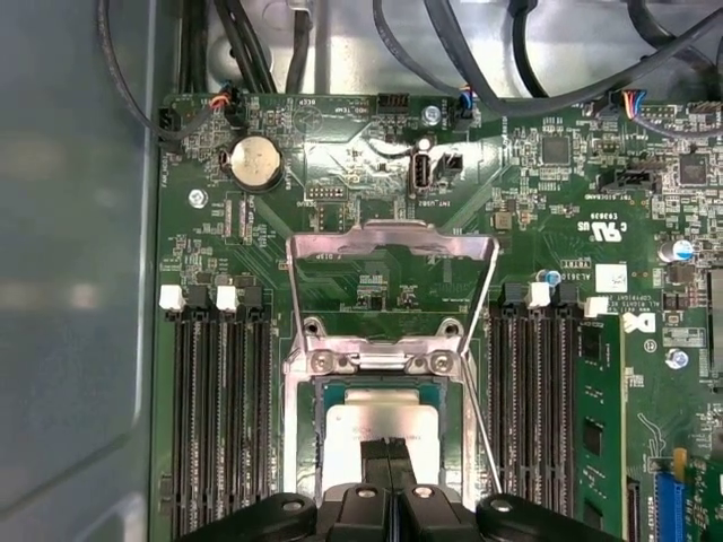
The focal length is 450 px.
**What's the distance to the cpu located at (380,419) from the camera position? Use a full sentence.**
The depth of the cpu located at (380,419) is 17.0 cm.

**What's the 3D distance point (389,247) to the cpu located at (380,419)? Use a full sentence.**
In the real scene, point (389,247) and the cpu located at (380,419) are separated by 6.7 cm, point to point.

**Please give distance of point (637,164) from point (513,490). Use a full sentence.**
The vector from point (637,164) to point (513,490) has a length of 14.1 cm.

**Depth estimate for point (367,281), please. Use a full sentence.**
Point (367,281) has a depth from the camera of 18.0 cm.

**Does point (165,513) lie beyond 30 cm of the camera?**
No.

**Determine the distance from point (165,513) to point (558,438). Use a full sentence.**
The straight-line distance between point (165,513) and point (558,438) is 15.6 cm.

